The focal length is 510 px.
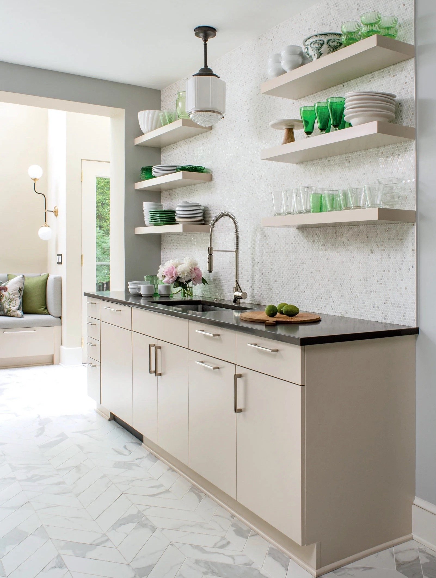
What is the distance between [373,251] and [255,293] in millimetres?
953

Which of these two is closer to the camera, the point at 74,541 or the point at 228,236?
the point at 74,541

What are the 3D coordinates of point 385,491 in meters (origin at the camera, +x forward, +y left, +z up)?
(2.00, -0.66, -0.80)

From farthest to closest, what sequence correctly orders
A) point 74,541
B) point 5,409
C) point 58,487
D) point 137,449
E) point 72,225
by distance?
point 72,225, point 5,409, point 137,449, point 58,487, point 74,541

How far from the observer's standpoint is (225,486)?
223cm

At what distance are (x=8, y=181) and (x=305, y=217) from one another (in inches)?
179

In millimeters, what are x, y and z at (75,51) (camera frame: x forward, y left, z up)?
(3363, 943, 1572)

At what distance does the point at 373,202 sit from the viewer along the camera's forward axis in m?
2.08

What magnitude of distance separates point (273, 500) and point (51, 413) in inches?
92.4

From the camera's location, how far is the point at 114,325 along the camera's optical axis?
338cm

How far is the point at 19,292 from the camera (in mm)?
5398

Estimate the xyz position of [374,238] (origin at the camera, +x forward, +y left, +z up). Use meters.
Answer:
(2.26, -0.70, 0.23)

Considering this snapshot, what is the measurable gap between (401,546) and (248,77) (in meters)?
2.65

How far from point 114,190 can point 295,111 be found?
1.95 m

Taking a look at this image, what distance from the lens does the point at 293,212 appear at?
8.06ft

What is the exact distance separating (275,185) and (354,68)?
2.65ft

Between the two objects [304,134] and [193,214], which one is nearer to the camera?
[304,134]

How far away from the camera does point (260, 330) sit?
1937 millimetres

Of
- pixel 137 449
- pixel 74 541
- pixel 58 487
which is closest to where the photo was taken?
pixel 74 541

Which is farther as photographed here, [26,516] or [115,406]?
[115,406]

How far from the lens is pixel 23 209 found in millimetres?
5875

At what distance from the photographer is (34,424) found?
3.50 metres

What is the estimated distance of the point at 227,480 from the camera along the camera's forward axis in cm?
222
